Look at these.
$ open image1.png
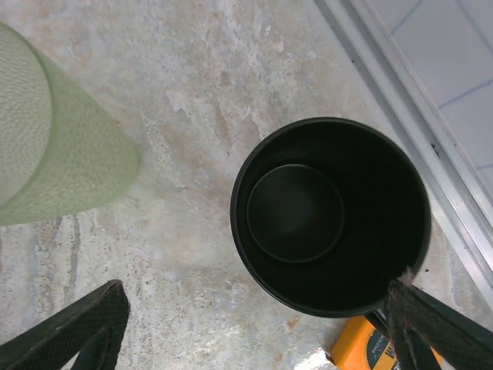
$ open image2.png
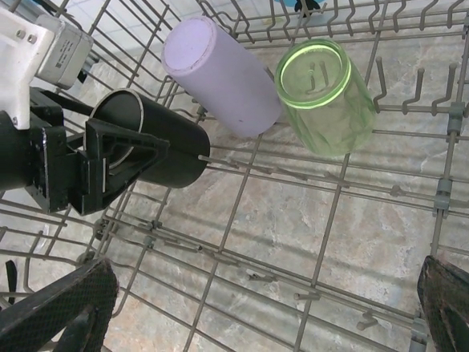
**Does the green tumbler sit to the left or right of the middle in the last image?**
right

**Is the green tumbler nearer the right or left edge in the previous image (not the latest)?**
left

